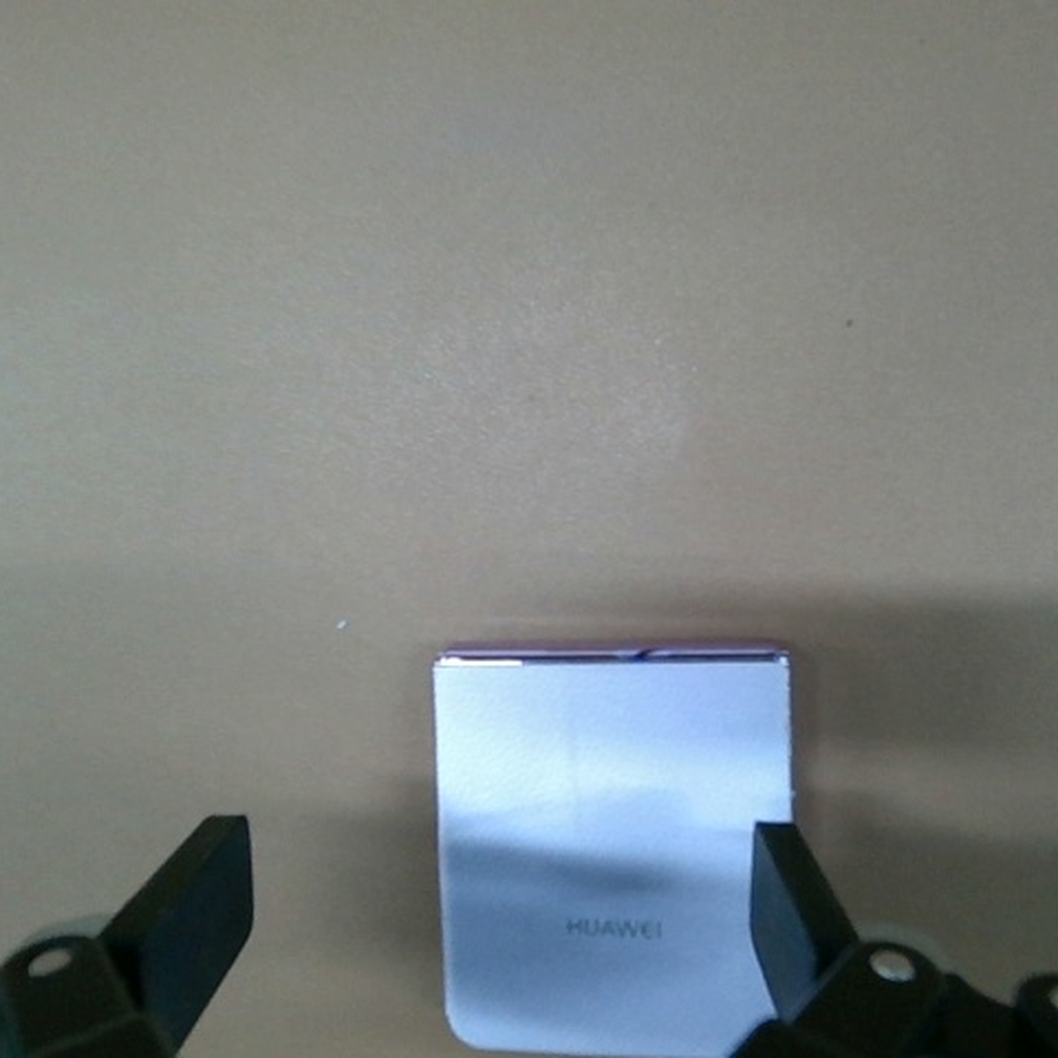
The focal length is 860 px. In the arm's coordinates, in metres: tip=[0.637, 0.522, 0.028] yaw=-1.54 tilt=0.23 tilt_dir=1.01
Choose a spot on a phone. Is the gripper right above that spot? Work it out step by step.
Phone: at (611, 840)
Spot straight below the gripper: (523, 825)
Gap right in the picture ≈ 0.018 m
Gap up in the picture ≈ -0.004 m
Picture right, in the arm's axes = (cos(yaw), sin(yaw)) = (cos(-1.54), sin(-1.54)) = (0.031, -1.000)
Picture up, in the arm's axes = (-sin(yaw), cos(yaw)) = (1.000, 0.031)
Move = gap right * picture right + gap up * picture up = 0.018 * (0.031, -1.000) + (-0.004) * (1.000, 0.031) = (-0.003, -0.018) m
Goal = tip + move = (0.637, 0.522) + (-0.003, -0.018) = (0.634, 0.504) m
Distance to move = sqrt((-0.003)^2 + (-0.018)^2) = 0.018 m
Lined up (within 0.02 m)? 0.018 < 0.02, so yes
